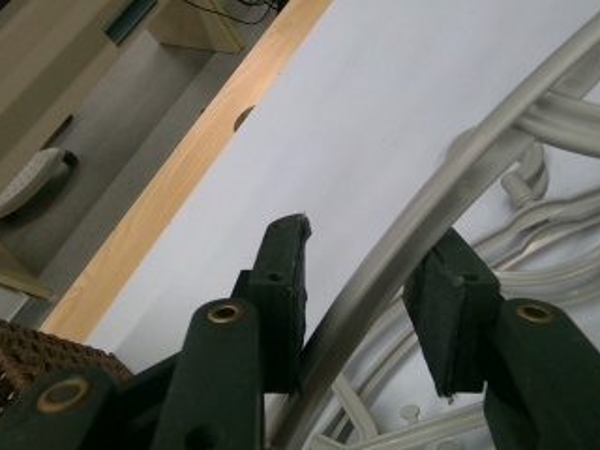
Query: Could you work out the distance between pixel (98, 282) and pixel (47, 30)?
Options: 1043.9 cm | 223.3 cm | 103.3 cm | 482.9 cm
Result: 103.3 cm
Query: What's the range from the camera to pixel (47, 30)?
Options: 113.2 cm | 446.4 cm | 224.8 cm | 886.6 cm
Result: 113.2 cm
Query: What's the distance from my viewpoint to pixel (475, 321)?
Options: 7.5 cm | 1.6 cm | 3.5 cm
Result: 7.5 cm
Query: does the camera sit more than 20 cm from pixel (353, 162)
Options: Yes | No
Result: Yes
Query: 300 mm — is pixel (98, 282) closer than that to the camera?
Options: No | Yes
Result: No
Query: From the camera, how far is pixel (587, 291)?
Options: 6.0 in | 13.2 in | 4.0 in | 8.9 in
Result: 8.9 in
